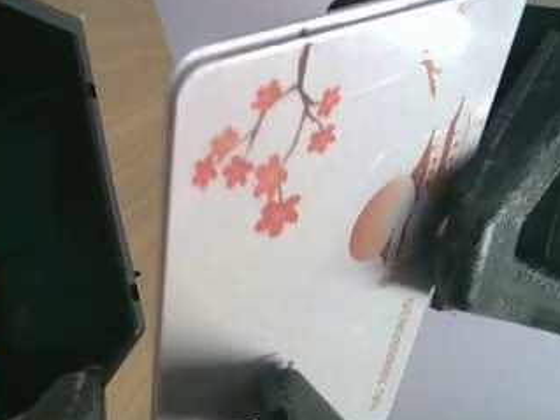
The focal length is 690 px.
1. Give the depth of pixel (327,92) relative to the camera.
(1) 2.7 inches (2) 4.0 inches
(1)
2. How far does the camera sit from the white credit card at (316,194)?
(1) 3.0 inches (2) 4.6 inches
(1)
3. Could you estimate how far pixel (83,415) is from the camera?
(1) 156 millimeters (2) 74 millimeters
(2)
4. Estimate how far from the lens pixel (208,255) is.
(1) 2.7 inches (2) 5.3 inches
(1)
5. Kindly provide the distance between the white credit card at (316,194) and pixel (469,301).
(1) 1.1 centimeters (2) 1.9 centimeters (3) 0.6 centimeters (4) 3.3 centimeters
(4)
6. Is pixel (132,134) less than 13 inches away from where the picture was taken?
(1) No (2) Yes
(1)
